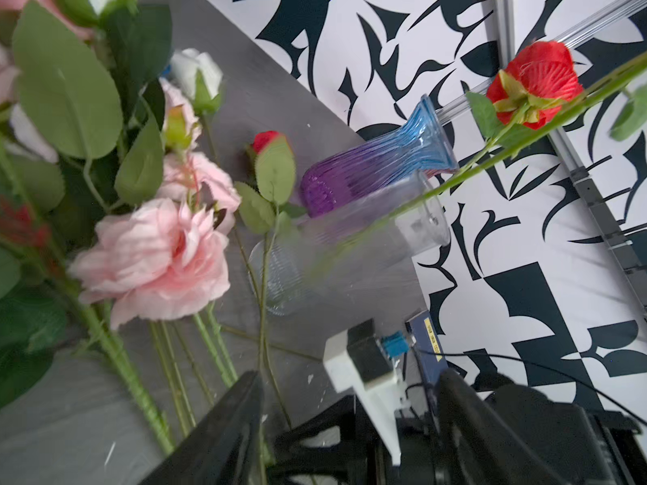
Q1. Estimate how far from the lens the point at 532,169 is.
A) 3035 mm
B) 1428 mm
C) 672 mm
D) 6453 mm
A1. C

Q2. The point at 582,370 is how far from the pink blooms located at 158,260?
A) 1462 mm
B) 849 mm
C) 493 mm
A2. B

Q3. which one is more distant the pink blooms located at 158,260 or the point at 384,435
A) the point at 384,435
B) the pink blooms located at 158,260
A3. A

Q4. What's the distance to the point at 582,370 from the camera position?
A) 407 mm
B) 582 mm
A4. B

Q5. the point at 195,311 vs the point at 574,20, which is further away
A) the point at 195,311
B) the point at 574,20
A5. B

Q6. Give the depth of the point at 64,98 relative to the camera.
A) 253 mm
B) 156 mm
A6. B

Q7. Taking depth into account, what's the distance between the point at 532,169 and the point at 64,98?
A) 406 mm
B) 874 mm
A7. B

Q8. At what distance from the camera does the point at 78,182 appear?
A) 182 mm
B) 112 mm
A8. A

